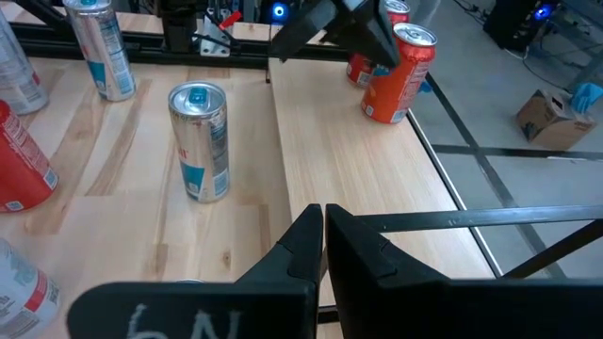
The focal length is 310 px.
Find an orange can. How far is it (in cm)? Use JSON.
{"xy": [359, 70], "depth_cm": 47.2}
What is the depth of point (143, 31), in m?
0.588
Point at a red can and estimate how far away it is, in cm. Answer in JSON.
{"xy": [394, 84], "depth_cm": 39.2}
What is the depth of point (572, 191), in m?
1.719
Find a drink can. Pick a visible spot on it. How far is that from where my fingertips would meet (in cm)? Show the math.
Where the fingertips would meet: at (329, 218), depth ≈ 10.9 cm
Drink can: at (198, 98), depth ≈ 28.0 cm
Forward = object depth − fingertip depth = 28.0 − 10.9 = 17.1 cm
Right of the fingertips ≈ -10.4 cm
Down from the fingertips ≈ -8.1 cm
Distance = √(forward² + right² + down²) = √(17.1² + (-10.4)² + (-8.1)²) = 21.6 cm
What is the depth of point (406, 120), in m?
0.452
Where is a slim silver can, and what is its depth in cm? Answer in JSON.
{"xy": [24, 94], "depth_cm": 39.1}
